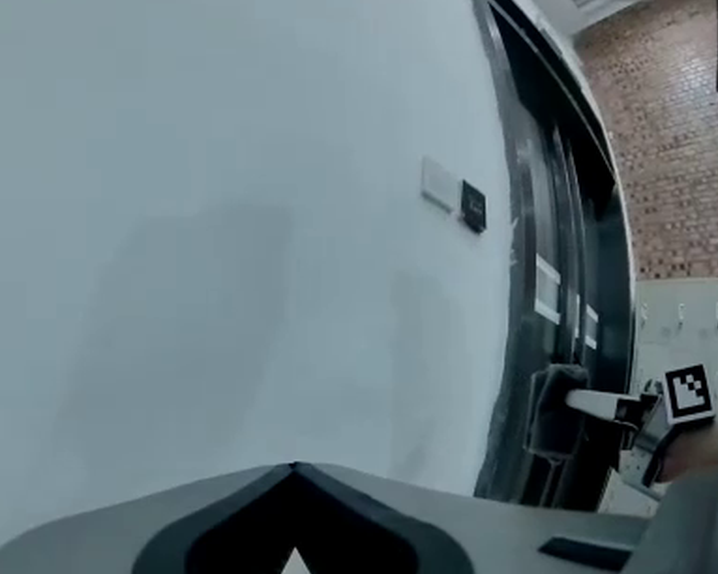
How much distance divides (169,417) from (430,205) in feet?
1.699

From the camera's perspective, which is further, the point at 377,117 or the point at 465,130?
the point at 465,130

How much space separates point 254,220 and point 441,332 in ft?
1.142

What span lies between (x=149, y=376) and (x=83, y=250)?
0.554ft

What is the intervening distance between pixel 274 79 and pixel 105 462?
1.912 feet

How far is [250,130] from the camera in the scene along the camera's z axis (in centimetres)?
35.3

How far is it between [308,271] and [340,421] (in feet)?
0.686

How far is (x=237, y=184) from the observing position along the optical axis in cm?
33.5

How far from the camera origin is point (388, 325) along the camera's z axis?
16.76 inches

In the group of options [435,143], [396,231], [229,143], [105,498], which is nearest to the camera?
[105,498]

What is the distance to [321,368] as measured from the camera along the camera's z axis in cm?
36.0

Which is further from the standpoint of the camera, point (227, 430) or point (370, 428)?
point (370, 428)

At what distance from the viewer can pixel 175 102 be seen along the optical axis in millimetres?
302

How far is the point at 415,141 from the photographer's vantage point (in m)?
0.519

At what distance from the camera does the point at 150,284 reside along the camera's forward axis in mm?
266

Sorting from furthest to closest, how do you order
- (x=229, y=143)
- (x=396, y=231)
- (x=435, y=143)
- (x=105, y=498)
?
(x=435, y=143) > (x=396, y=231) > (x=229, y=143) > (x=105, y=498)

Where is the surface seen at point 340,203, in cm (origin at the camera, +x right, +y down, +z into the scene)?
(-2.5, -12.2, 41.0)

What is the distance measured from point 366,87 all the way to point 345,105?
0.265ft

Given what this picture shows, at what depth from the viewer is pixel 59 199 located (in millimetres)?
216

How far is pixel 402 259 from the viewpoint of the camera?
45.5 centimetres

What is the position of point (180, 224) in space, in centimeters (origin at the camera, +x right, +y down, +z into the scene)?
(-20.9, -8.0, 29.2)

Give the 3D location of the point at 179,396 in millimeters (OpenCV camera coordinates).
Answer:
(-202, 125, 264)

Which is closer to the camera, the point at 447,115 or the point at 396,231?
the point at 396,231
